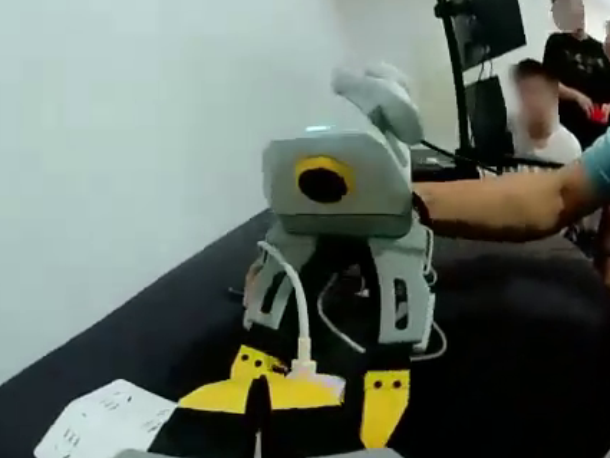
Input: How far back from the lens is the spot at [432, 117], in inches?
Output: Approximately 82.4 in.
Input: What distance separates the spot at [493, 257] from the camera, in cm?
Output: Its depth is about 39.0 cm.
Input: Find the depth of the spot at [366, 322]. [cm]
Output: That's 29.0 cm.
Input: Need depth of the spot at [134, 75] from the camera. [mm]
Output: The spot at [134, 75] sits about 368 mm away.
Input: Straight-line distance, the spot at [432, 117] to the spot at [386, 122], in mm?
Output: approx 2335 mm
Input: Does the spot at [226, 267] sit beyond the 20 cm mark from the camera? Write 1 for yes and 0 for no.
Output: 1
